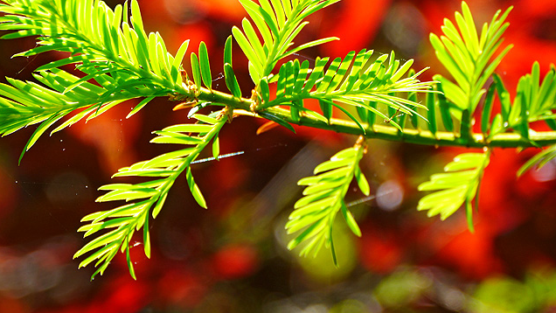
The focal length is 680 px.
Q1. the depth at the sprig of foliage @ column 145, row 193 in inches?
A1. 9.6 inches

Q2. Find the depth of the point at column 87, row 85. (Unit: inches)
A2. 9.1 inches

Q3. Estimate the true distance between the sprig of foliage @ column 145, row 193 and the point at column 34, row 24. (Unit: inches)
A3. 2.8 inches

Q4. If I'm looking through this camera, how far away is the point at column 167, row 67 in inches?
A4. 9.2 inches

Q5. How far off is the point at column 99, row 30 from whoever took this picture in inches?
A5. 8.9 inches

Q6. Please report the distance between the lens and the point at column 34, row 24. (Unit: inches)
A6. 9.0 inches

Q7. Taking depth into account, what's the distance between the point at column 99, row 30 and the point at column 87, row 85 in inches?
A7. 0.8 inches

